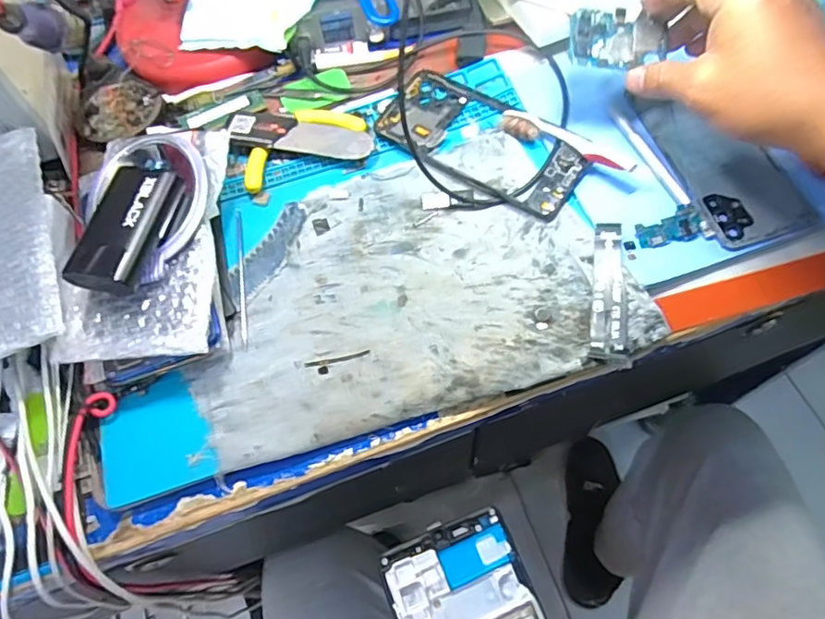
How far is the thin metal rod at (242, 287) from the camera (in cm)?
39.2
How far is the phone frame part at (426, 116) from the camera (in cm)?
44.2
